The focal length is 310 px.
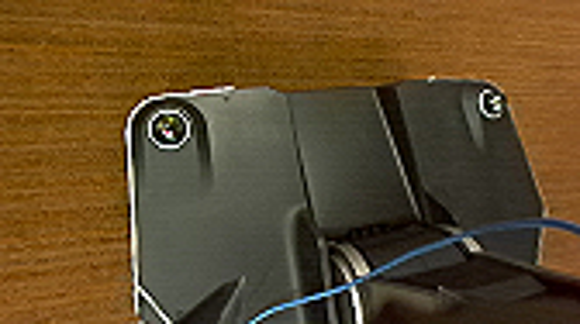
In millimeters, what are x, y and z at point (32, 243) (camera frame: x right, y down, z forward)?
(-477, 150, 584)

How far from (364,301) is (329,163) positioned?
227mm

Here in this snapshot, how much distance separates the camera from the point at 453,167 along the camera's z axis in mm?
519

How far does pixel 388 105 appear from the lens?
1.806ft

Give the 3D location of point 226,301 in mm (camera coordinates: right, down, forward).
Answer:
(-21, 46, 103)

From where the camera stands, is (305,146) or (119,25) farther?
(119,25)

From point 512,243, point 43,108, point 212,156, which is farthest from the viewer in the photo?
point 43,108

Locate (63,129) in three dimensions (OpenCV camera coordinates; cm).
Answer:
(-46.1, -6.8, 64.2)

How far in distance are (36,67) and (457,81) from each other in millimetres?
814

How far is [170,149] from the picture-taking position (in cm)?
42.3

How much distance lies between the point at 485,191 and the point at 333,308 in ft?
1.12

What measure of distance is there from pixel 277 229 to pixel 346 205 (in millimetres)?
123

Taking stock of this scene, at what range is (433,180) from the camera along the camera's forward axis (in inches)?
19.73

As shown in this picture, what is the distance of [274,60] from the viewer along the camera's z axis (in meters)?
0.66

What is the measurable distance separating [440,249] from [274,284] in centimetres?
20.6

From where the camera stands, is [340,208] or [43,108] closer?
[340,208]

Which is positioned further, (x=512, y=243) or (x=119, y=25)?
(x=119, y=25)

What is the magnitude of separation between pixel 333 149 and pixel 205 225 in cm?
23.3

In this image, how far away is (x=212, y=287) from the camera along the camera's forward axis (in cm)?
39.5

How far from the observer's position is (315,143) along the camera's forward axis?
1.681 feet

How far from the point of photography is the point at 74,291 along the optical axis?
2.001 ft

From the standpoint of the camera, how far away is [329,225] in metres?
0.47

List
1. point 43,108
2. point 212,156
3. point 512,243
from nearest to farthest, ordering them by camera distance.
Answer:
point 212,156 → point 512,243 → point 43,108
